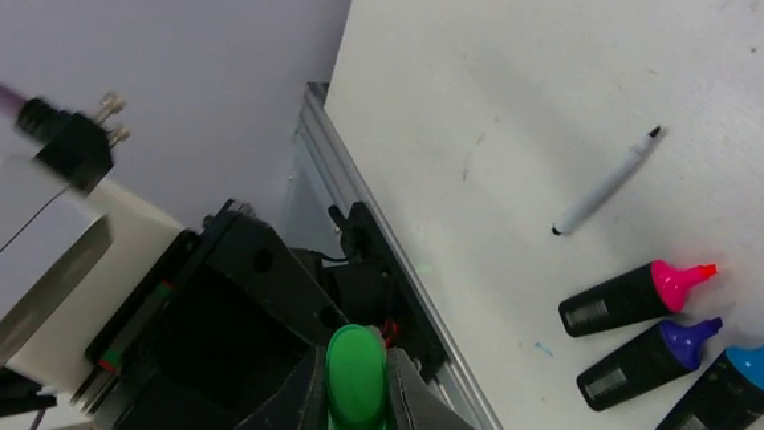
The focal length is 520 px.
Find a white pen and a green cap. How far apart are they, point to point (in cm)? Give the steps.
White pen: pixel (567, 224), depth ≈ 32.0 cm
Green cap: pixel (354, 352), depth ≈ 12.6 cm
Difference across the image ≈ 13.2 cm
Depth difference = 32.0 − 12.6 = 19.4 cm
Distance = √(difference across the image² + depth difference²) = √(13.2² + 19.4²) = 23.5 cm
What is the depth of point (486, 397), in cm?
41.0
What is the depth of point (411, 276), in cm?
48.7
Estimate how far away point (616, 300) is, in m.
0.28
